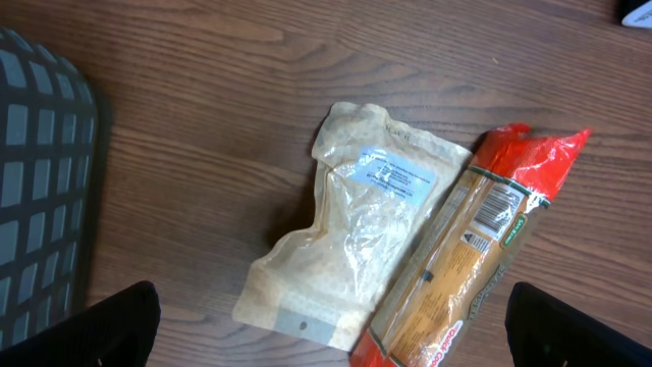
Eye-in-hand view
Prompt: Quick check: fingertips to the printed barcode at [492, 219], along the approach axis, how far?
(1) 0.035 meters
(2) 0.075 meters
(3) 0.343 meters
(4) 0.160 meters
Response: (4) 0.160 meters

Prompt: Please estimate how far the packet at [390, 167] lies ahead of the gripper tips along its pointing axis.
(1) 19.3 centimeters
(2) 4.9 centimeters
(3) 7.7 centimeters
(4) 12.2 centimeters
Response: (1) 19.3 centimeters

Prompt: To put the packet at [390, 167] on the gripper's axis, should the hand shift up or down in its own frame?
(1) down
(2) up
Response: (1) down

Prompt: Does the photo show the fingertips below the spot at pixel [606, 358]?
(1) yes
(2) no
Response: (2) no

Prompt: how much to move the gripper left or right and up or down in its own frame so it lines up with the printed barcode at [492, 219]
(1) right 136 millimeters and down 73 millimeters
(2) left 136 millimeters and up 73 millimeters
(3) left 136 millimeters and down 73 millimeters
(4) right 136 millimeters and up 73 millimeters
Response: (1) right 136 millimeters and down 73 millimeters

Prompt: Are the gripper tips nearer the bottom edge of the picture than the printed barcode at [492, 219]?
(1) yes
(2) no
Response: (1) yes

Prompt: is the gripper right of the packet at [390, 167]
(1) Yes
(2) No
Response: (2) No

